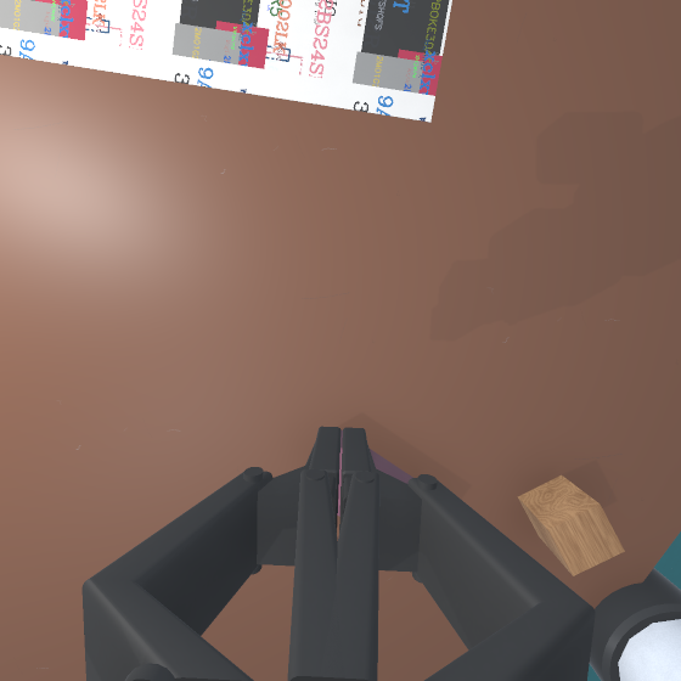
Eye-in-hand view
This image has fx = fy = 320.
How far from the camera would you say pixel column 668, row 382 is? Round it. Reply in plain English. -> The distance between the lens and pixel column 668, row 382 is 0.22 metres.
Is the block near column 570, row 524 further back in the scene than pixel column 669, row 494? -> no
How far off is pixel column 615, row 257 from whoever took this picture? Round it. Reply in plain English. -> Pixel column 615, row 257 has a depth from the camera of 0.21 metres.
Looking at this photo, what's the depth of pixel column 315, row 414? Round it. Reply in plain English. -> From the viewpoint of this photo, pixel column 315, row 414 is 0.23 metres away.
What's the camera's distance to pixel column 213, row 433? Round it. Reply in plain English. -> The camera's distance to pixel column 213, row 433 comes out to 0.23 metres.
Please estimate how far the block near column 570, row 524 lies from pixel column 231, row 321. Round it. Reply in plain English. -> The real-world distance between the block near column 570, row 524 and pixel column 231, row 321 is approximately 0.25 metres.
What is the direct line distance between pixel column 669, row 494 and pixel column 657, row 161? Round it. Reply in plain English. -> The distance separating pixel column 669, row 494 and pixel column 657, row 161 is roughly 0.23 metres.
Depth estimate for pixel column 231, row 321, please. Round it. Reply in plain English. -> Pixel column 231, row 321 lies at roughly 0.22 metres from the camera.
